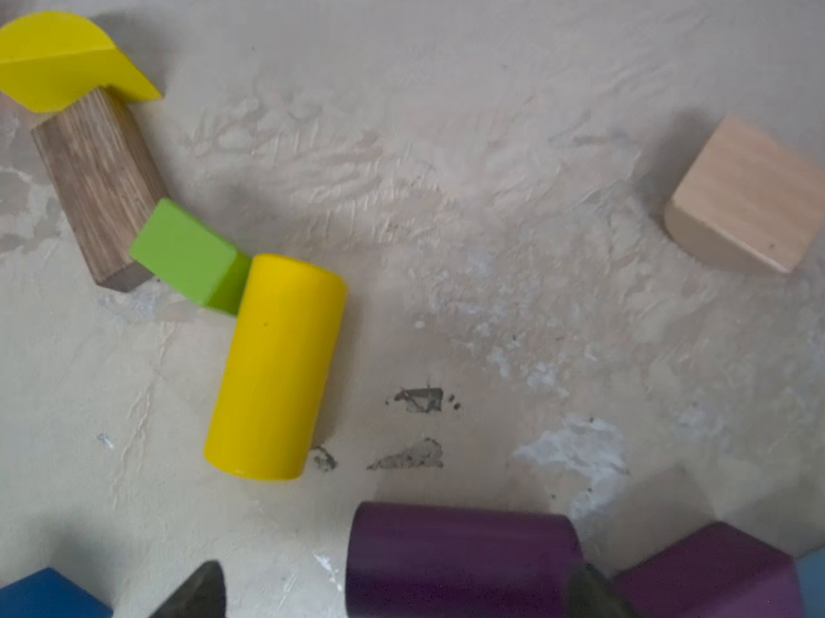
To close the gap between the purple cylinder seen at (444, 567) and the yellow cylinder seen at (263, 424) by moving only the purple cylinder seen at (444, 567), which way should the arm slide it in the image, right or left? left
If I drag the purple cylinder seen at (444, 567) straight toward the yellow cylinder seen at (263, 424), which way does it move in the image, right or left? left
